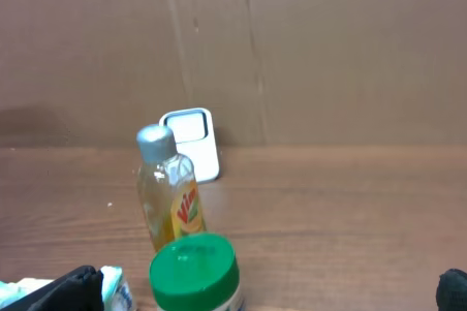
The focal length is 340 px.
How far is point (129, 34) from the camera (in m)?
0.615
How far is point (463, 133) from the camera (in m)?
0.566
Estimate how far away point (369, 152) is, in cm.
58.2
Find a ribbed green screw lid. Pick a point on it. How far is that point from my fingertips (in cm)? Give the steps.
Where the fingertips would meet: at (277, 284), depth: about 9.5 cm
Ribbed green screw lid: at (194, 272), depth: about 24.3 cm
Ahead = object depth - fingertip depth = 24.3 - 9.5 = 14.8 cm
Right of the fingertips: about -6.0 cm
Down from the fingertips: about 4.6 cm
Straight-line distance = sqrt(ahead^2 + right^2 + down^2) = sqrt(14.8^2 + (-6.0)^2 + 4.6^2) = 16.6 cm
